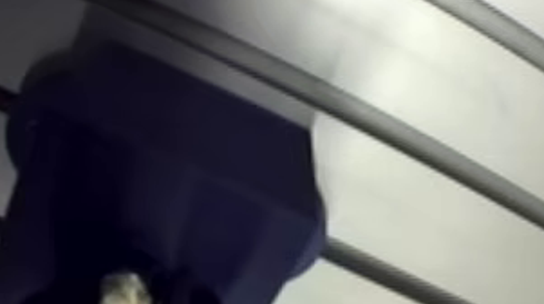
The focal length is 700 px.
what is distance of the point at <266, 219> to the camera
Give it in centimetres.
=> 16.6 centimetres.
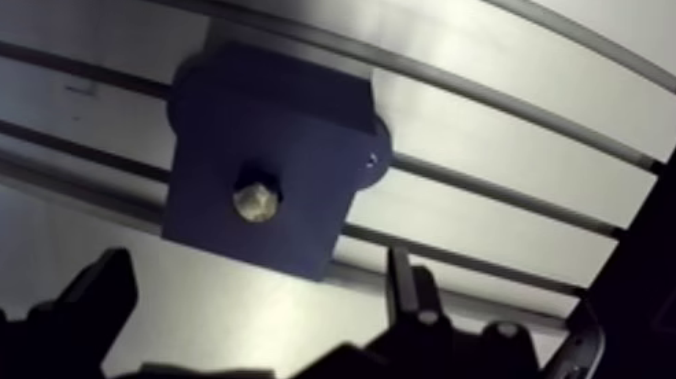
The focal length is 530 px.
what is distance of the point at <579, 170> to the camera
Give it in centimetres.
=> 27.7 centimetres.
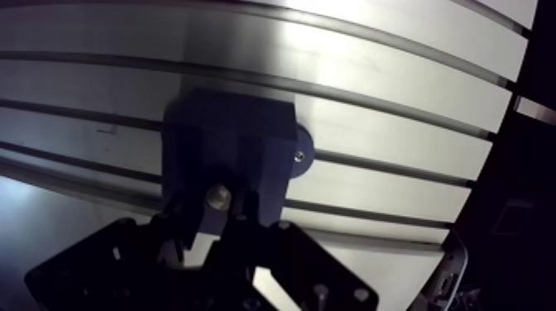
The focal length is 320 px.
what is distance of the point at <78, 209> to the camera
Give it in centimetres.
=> 27.1 centimetres.
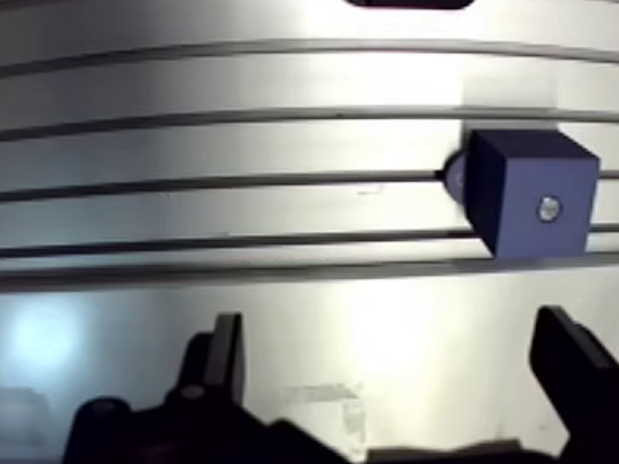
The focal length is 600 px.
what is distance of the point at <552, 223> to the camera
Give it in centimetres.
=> 39.7 centimetres.
